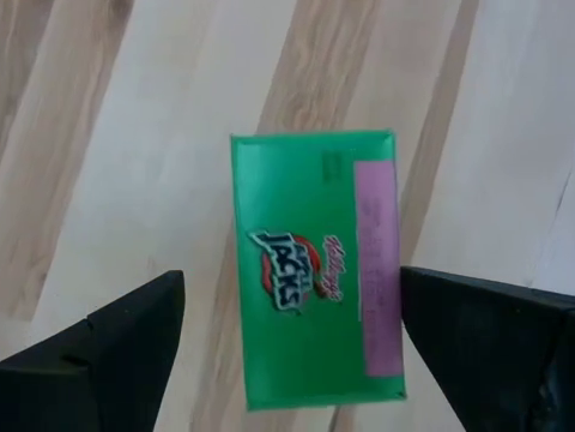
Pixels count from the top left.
Q1. Which is the closer of the two, the green cereal box near <316, 270> or the spot at <185, 377>?
A. the green cereal box near <316, 270>
B. the spot at <185, 377>
A1. A

Q2. Which one is farther, camera-wise: the spot at <254, 295> or the spot at <44, 293>?
A. the spot at <44, 293>
B. the spot at <254, 295>
A2. A

Q3. I need the depth offset of the spot at <501, 71> relative to the spot at <497, 337>, please.
A. 12.3 in
B. 1.9 in
C. 3.5 in
D. 6.6 in
A3. D

Q4. What distance is the spot at <528, 183> from the camera at?
A. 5.0 in
B. 9.6 in
C. 1.3 in
D. 2.6 in
A4. B

Q5. What depth does the camera see the spot at <258, 209> at?
A. 8.8 in
B. 5.7 in
C. 3.8 in
D. 2.5 in
A5. C

